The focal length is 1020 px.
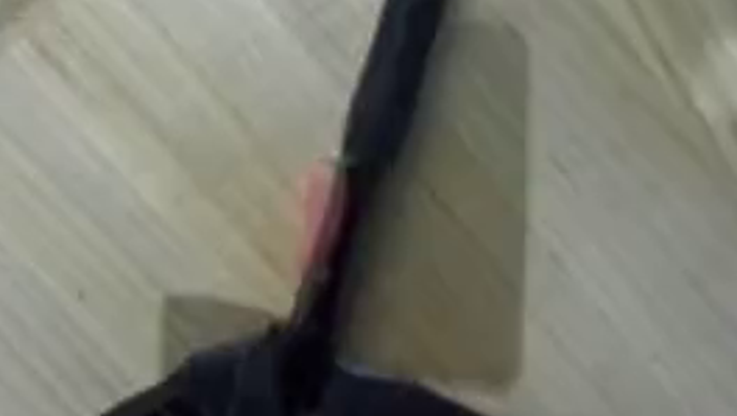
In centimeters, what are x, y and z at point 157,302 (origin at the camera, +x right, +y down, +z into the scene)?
(-4.4, 2.0, 20.9)

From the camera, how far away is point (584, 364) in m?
0.211

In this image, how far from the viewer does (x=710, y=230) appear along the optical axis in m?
0.204

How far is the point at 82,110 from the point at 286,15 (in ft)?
0.145

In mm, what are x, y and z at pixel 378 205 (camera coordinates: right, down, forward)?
(2, 0, 201)

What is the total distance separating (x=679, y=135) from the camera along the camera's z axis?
7.87 inches

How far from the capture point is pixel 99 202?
205 mm

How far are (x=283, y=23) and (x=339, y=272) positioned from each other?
4.9cm

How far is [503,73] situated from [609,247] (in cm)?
4.0

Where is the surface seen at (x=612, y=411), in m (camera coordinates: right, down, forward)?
(0.050, 0.043, 0.213)

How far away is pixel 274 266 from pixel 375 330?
2.5 centimetres

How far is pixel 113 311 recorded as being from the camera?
0.689ft

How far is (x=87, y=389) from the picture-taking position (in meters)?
0.214

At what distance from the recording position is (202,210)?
20.5 centimetres

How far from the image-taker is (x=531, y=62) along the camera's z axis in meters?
0.197

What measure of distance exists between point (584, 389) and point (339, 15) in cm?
9.0

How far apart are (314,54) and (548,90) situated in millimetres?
45

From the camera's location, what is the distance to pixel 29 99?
200 mm
